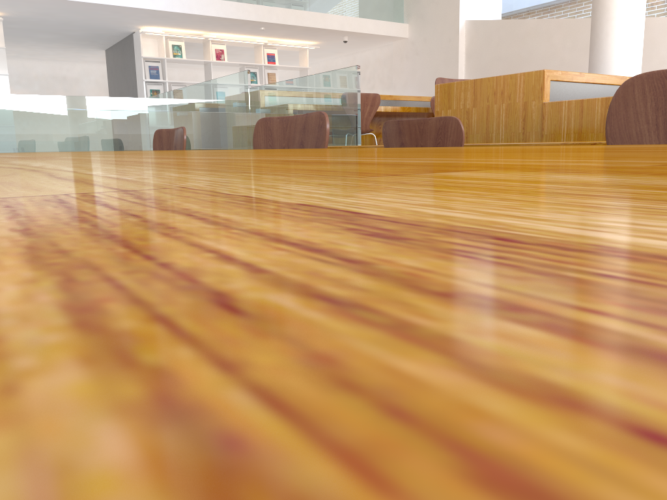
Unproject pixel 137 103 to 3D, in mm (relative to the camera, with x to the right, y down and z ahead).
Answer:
(-2521, -1877, 7416)

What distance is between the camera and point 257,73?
9.53 metres

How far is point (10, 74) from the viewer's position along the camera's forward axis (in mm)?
11070

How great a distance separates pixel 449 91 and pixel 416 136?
1586 mm

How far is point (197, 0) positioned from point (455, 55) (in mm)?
3831

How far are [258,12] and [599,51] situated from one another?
478cm

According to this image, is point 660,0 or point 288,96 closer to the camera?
point 288,96

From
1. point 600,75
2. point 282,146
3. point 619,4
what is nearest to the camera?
point 282,146

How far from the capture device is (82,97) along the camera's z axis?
23.1 feet

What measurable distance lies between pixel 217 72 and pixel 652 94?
1356 cm

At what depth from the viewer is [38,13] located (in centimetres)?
737

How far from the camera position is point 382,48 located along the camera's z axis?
1030 centimetres

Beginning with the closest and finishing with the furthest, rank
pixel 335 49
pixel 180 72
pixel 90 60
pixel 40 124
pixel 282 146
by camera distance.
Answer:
1. pixel 282 146
2. pixel 40 124
3. pixel 335 49
4. pixel 90 60
5. pixel 180 72

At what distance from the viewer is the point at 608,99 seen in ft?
8.30

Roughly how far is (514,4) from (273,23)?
135 inches

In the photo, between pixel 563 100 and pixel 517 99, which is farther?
pixel 517 99

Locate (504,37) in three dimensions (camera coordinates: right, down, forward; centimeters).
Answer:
(240, -298, 810)

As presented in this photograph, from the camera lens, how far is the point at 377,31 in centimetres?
919

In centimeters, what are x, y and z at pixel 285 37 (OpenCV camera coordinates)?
(-77, -342, 929)

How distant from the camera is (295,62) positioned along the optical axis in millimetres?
12149

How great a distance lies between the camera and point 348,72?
149 inches

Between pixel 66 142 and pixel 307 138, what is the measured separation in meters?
1.73
